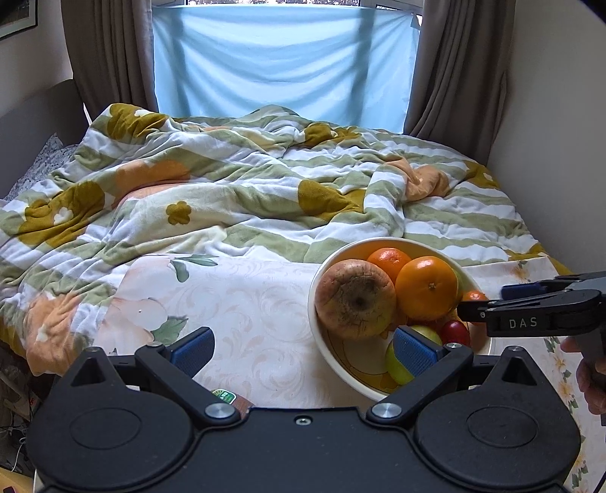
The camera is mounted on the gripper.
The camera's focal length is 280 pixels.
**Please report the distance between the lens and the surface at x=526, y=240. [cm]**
Roughly 64.1 centimeters

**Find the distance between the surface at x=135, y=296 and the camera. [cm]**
Roughly 28.2 centimeters

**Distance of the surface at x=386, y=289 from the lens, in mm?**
Roughly 226 millimeters

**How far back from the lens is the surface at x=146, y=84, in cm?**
Roughly 97.8 centimeters

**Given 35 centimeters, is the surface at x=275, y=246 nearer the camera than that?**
No

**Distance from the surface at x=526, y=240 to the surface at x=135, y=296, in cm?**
Roughly 92.9 centimeters

